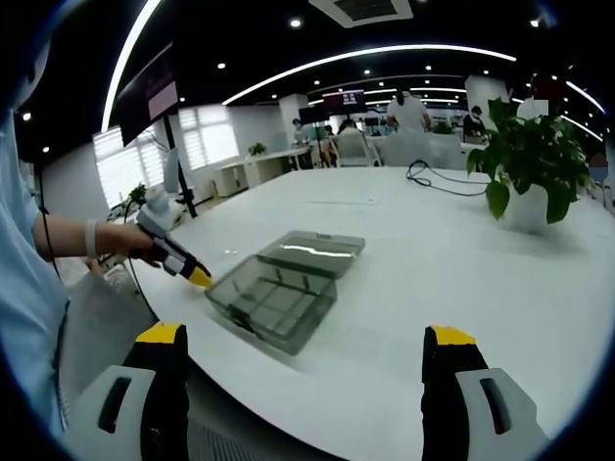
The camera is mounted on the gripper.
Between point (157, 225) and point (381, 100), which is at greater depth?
point (381, 100)

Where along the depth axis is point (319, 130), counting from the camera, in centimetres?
359.2

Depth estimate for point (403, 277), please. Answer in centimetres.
29.4

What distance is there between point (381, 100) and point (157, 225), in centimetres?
641.3

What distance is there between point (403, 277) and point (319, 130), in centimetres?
383.7

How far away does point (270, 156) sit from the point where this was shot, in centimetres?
377.9

